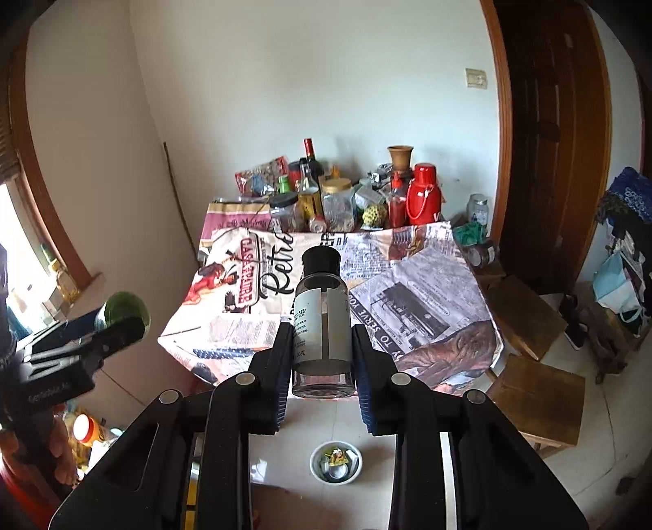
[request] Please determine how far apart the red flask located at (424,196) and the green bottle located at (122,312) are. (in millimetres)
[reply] 703 millimetres
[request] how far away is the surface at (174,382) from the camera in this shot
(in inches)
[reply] 39.6 inches
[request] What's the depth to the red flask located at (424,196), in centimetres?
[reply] 63.7 centimetres
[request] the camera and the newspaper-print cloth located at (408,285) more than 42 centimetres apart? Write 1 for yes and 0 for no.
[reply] 1
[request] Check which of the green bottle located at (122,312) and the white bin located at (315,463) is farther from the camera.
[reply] the white bin
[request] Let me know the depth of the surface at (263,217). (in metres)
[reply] 0.837 metres
